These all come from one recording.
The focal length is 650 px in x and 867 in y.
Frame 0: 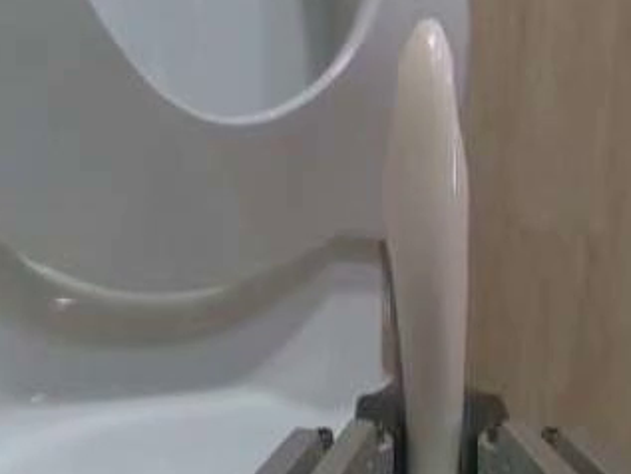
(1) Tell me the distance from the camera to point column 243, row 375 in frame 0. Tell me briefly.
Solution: Close to 40.2 centimetres.
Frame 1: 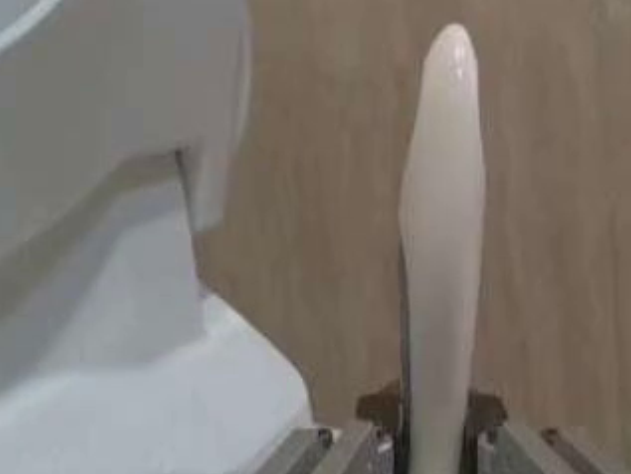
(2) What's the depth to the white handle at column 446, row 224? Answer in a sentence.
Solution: I'd estimate 16.7 centimetres.
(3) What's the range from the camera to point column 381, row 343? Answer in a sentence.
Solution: The depth is 70.9 centimetres.
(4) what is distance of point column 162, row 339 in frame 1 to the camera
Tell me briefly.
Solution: Depth: 38.7 centimetres.
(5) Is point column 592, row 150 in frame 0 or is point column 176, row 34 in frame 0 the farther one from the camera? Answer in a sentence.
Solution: Point column 592, row 150 in frame 0, it's more distant.
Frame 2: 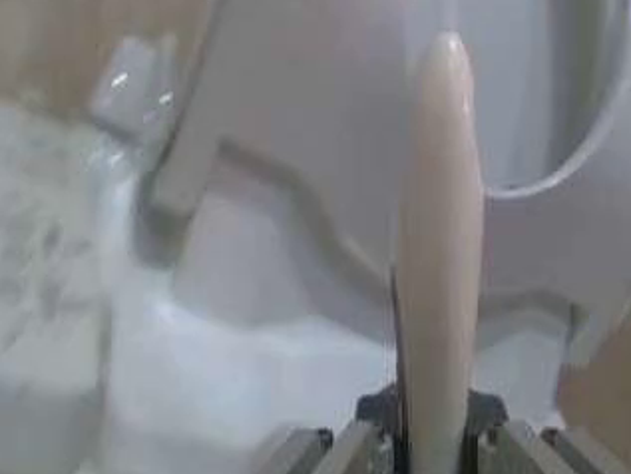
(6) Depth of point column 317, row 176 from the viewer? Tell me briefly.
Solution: Looks like 42.3 centimetres.
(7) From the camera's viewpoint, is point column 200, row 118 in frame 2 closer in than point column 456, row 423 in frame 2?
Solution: nope
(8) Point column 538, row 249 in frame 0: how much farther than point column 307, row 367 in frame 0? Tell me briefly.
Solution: by 27.7 centimetres
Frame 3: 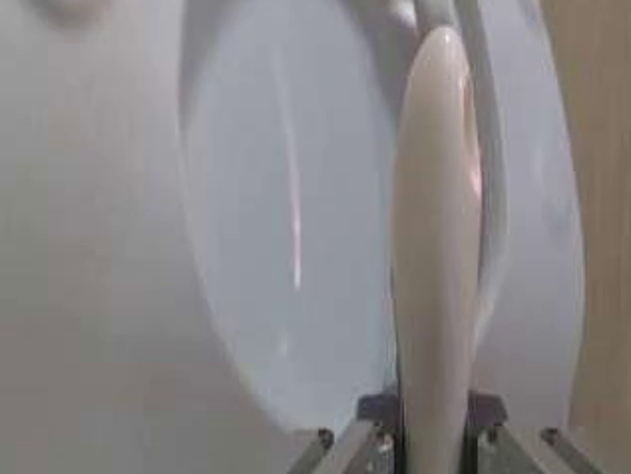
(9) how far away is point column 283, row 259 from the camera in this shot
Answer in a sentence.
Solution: It's 37.6 centimetres away.
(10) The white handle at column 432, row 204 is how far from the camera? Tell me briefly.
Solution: Approximately 15.5 centimetres.
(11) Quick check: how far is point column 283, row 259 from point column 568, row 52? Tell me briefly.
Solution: roughly 61.0 centimetres
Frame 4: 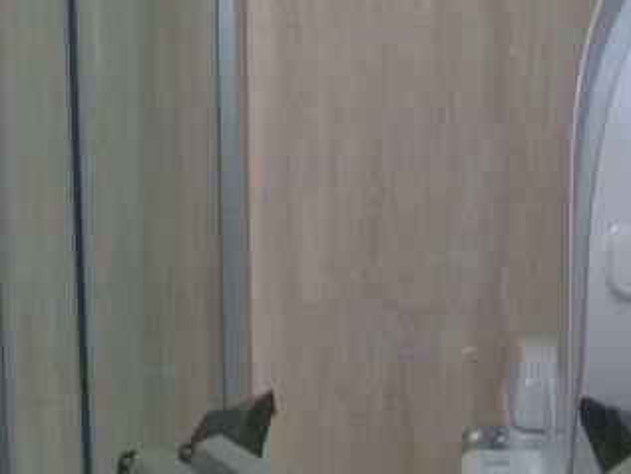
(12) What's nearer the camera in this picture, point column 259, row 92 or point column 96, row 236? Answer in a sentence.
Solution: The closer one is point column 96, row 236.
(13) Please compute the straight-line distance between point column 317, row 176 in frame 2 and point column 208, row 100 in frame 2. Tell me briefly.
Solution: 8.3 centimetres
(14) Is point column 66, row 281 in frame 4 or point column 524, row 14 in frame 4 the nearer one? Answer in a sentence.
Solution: Point column 66, row 281 in frame 4 is closest.
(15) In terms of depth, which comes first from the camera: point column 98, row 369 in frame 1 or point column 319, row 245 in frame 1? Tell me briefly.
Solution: Point column 98, row 369 in frame 1, I think.
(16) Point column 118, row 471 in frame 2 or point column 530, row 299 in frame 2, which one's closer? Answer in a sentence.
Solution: It's point column 118, row 471 in frame 2.
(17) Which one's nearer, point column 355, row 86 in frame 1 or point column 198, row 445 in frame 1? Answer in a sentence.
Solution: Pretty sure it's point column 198, row 445 in frame 1.
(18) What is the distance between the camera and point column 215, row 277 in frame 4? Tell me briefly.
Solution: Depth: 91.7 centimetres.
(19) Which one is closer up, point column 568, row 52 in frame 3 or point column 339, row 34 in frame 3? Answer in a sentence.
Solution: The nearer one is point column 339, row 34 in frame 3.
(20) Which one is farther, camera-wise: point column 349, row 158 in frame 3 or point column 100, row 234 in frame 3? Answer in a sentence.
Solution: Point column 349, row 158 in frame 3 is the more distant one.
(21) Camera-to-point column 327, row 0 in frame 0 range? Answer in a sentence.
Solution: It's about 41.8 centimetres away.
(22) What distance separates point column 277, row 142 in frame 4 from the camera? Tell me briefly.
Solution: Depth: 94.7 centimetres.
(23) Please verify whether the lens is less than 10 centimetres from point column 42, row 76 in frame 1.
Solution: nope
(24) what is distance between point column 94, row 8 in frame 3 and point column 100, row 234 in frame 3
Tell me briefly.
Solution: About 6.2 centimetres, straight-line.
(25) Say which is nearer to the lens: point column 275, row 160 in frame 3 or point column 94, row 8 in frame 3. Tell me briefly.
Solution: Point column 94, row 8 in frame 3.
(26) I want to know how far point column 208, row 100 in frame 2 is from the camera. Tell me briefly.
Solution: 37.5 centimetres.
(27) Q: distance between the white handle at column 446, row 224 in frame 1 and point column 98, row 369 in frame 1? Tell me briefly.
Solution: Around 25.2 centimetres, point to point.
